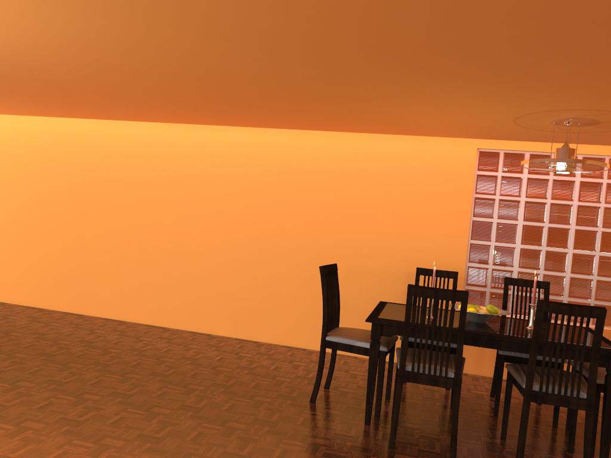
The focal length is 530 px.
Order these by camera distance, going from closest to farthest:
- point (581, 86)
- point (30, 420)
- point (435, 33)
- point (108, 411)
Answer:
1. point (435, 33)
2. point (581, 86)
3. point (30, 420)
4. point (108, 411)

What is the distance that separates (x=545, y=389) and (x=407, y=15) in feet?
5.84

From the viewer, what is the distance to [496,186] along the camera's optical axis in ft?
13.1

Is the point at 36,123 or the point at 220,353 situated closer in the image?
the point at 220,353

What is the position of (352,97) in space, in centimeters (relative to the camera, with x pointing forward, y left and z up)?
(274, -25, 68)

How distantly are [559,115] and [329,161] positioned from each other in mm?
1919

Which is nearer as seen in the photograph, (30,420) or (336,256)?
(30,420)

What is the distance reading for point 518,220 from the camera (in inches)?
156

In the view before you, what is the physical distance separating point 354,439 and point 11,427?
1595 mm

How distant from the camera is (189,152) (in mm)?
4587

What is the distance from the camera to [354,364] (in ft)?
13.1

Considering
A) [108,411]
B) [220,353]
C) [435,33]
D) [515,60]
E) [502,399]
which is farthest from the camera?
[220,353]

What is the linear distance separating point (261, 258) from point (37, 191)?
2.29 meters

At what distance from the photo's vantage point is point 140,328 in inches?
177

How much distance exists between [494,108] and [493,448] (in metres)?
1.72

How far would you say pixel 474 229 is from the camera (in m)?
4.04

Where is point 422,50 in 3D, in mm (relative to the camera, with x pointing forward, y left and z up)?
(1926, -425, 648)

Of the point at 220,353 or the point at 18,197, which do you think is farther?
the point at 18,197

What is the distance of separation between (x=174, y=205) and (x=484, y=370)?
2.87 m

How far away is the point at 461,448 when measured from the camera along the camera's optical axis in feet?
8.61

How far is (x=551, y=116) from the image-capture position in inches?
109

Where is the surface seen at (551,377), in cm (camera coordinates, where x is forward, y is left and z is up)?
(252, -117, -71)

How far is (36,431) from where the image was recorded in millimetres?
2383
